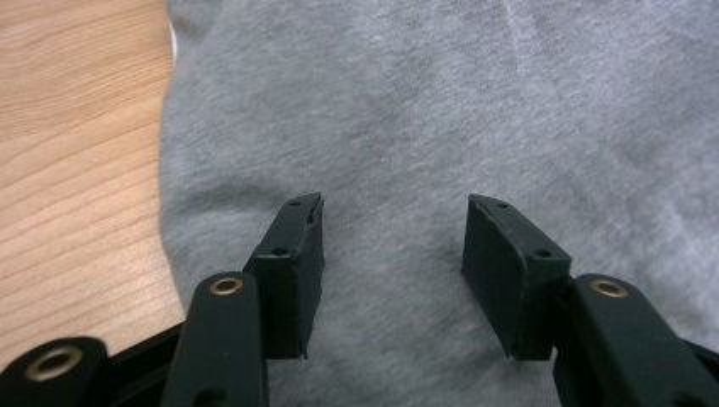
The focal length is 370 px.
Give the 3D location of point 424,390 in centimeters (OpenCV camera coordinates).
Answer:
(1.5, 4.3, 8.4)

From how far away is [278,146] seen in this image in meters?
0.109

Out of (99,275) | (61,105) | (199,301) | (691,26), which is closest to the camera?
(199,301)

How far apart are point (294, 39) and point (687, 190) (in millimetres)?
139

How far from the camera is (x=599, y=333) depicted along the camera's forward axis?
0.182ft

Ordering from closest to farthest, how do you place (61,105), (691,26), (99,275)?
(99,275)
(61,105)
(691,26)

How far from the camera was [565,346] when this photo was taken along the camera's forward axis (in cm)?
6.7

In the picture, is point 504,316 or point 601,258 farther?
point 601,258

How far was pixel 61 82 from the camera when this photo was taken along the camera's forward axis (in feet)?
0.457

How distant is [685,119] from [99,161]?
0.695 ft

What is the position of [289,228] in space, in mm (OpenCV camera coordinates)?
(-15, 5, 79)

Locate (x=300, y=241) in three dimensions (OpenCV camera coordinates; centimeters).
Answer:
(-1.2, 0.8, 7.4)

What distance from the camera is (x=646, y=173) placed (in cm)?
11.9

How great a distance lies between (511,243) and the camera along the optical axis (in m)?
0.073

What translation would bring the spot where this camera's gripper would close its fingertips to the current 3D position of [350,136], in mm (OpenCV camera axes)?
(-13, -30, 12)

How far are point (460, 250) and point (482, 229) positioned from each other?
0.046ft

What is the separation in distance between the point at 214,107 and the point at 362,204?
0.060m

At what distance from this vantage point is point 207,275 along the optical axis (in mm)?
90

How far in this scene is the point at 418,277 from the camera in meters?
0.094

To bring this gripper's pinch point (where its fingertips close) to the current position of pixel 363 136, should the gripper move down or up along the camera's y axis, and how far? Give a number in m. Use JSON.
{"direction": "up", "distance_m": 0.031}

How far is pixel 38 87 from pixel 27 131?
21 mm

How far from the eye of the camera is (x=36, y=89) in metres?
0.137

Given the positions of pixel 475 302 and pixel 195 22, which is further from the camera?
pixel 195 22

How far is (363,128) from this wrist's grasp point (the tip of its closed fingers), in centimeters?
3.8

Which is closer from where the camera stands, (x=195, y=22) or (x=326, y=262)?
(x=326, y=262)

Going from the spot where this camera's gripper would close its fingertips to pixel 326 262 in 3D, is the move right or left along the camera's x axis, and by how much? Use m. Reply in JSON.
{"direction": "left", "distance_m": 0.018}

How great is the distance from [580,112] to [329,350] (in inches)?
4.89
